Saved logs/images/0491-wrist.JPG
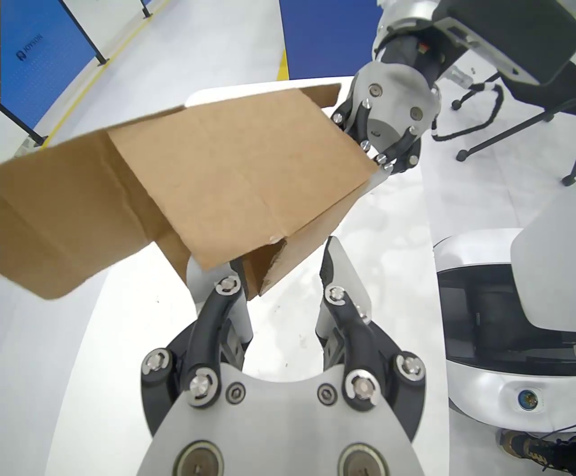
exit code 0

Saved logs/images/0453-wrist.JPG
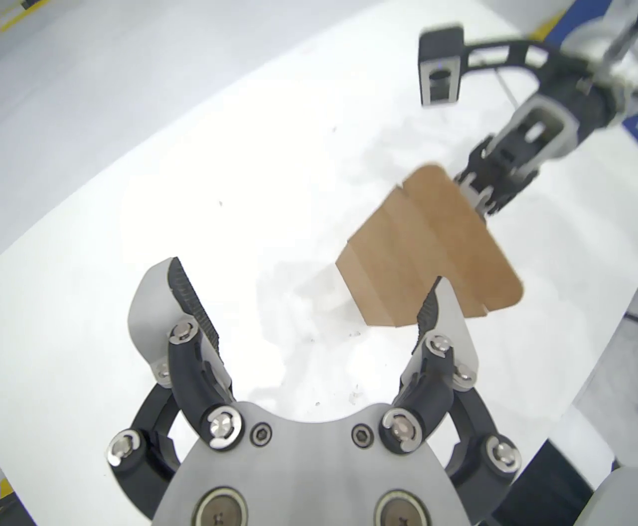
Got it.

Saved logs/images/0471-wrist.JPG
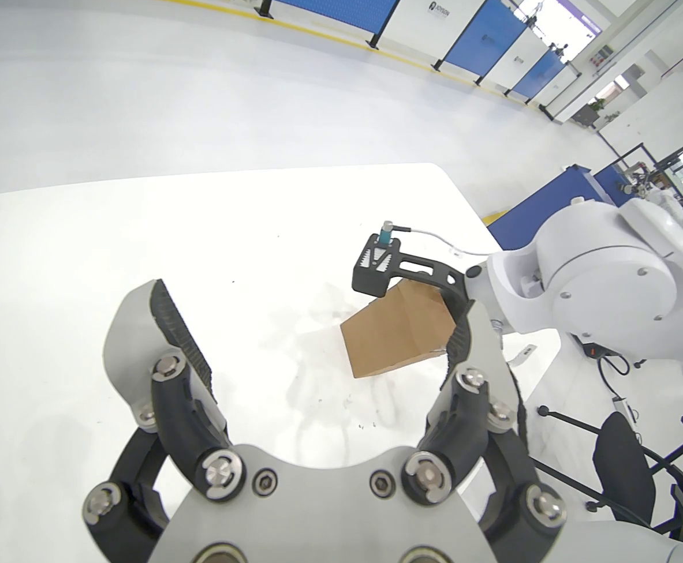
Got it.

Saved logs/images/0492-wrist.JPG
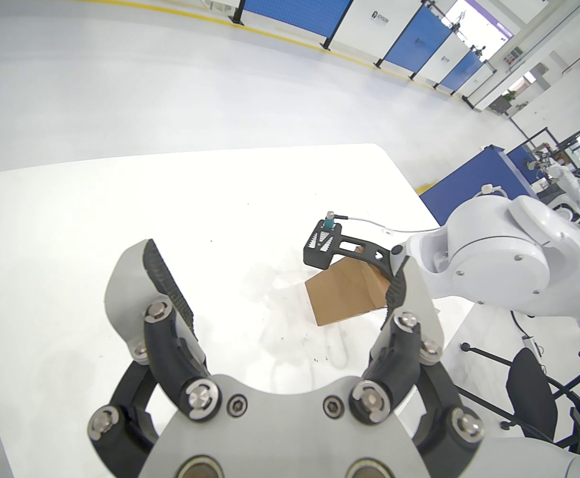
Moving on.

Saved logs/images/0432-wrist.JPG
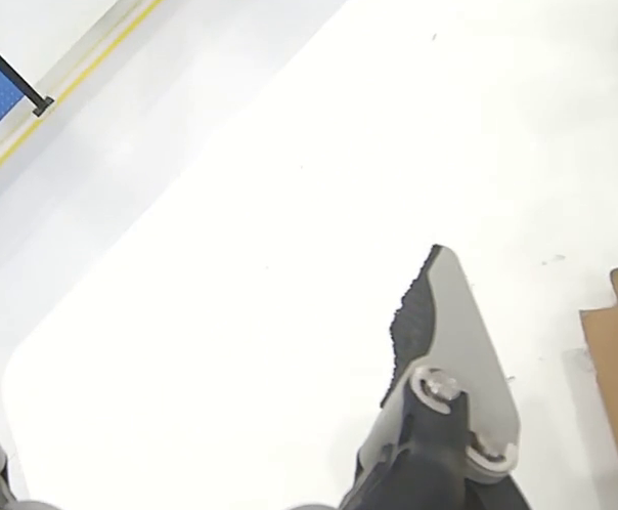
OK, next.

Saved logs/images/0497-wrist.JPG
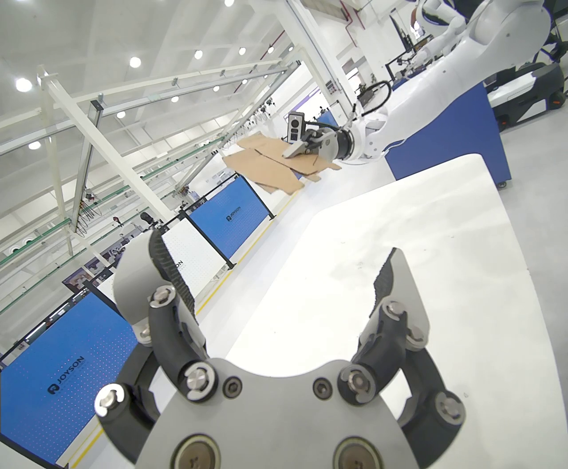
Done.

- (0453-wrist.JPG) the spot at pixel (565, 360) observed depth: 10.3 in.
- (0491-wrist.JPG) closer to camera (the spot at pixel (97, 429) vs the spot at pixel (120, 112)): The spot at pixel (97, 429).
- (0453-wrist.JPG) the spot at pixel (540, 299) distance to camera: 10.9 in.
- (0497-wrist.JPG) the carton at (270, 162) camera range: 15.0 in.
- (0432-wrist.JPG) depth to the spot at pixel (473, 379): 4.0 in.
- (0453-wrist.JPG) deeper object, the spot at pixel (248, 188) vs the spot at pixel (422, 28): The spot at pixel (422, 28).
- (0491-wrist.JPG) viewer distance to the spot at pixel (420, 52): 6.3 in.
